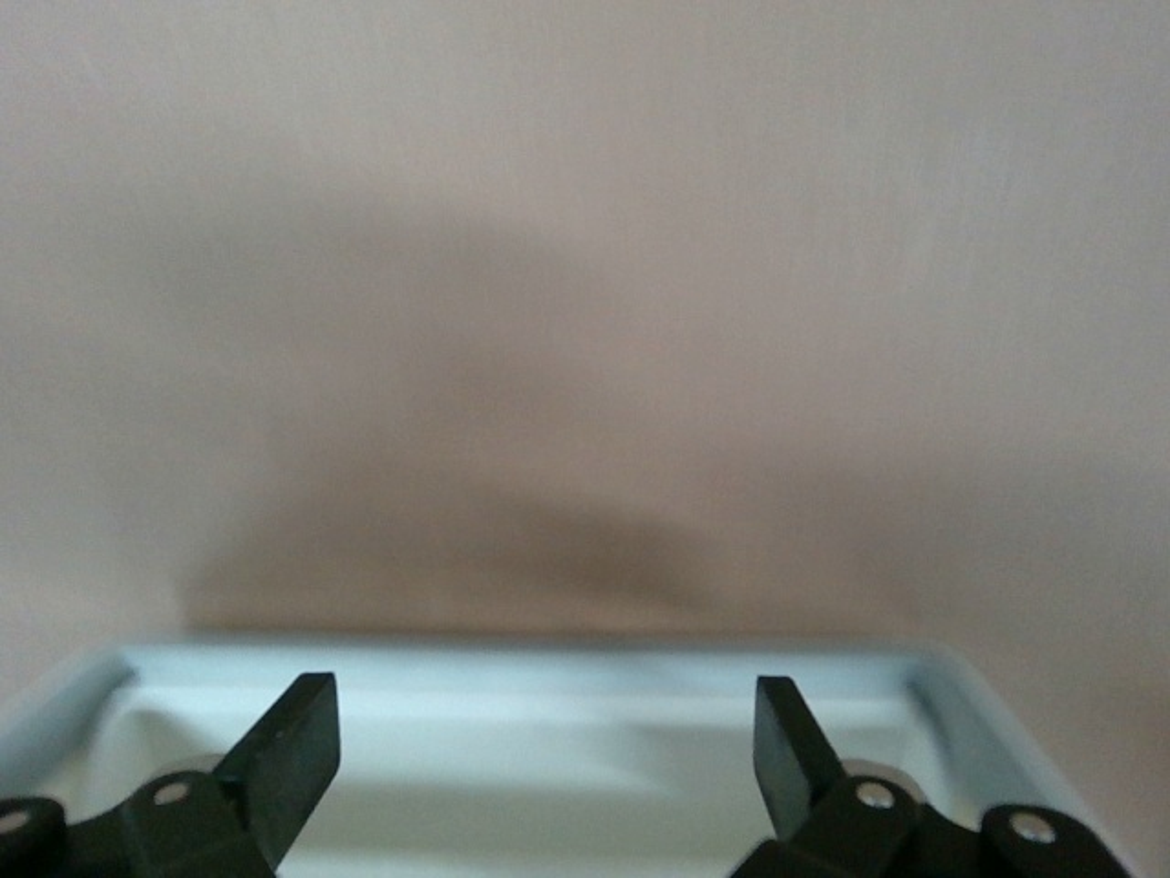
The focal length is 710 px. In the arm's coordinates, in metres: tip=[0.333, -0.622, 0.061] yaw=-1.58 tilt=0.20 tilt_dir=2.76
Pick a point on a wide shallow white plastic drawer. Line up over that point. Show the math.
Wide shallow white plastic drawer: pixel (547, 730)
Spot straight below the gripper: (575, 579)
Offset right in the picture ≈ -0.007 m
Offset up in the picture ≈ -0.039 m
Picture right, in the arm's axes = (cos(yaw), sin(yaw)) = (cos(-1.58), sin(-1.58)) = (-0.009, -1.000)
Picture up, in the arm's axes = (-sin(yaw), cos(yaw)) = (1.000, -0.009)
Move = offset right × picture right + offset up × picture up = -0.007 × (-0.009, -1.000) + (-0.039) × (1.000, -0.009) = (-0.039, 0.007) m
New position = tip + move = (0.333, -0.622) + (-0.039, 0.007) = (0.294, -0.615) m
Distance to move = √((-0.039)² + 0.007²) = 0.040 m
Lined up already (within 0.02 m)? 0.040 ≥ 0.02, so no
